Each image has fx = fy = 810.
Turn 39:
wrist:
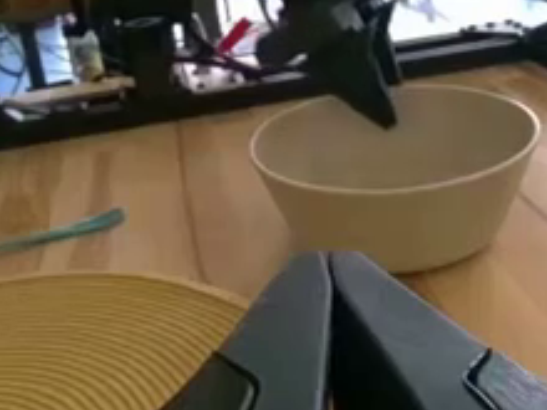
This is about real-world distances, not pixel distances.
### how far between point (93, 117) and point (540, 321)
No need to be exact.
approx. 0.47 metres

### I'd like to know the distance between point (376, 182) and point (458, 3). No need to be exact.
approx. 3.96 metres

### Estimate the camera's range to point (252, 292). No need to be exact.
approx. 0.46 metres

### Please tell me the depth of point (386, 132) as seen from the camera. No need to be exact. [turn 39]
approx. 0.55 metres

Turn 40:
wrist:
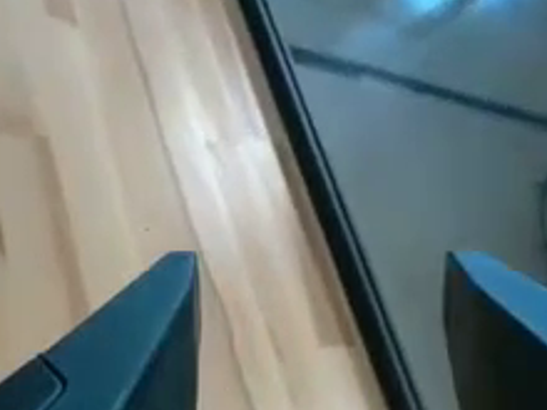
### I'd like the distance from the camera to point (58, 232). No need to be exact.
approx. 0.47 metres

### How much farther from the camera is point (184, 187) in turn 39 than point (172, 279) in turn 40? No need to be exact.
0.51 metres

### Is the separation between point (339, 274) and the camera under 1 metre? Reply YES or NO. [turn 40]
YES

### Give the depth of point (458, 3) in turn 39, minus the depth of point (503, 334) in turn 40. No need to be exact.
4.17 metres

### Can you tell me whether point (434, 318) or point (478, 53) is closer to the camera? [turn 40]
point (434, 318)

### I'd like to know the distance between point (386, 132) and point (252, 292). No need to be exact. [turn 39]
approx. 0.16 metres

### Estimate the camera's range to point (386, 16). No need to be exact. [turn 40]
approx. 3.00 metres

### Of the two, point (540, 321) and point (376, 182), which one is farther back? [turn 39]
point (376, 182)

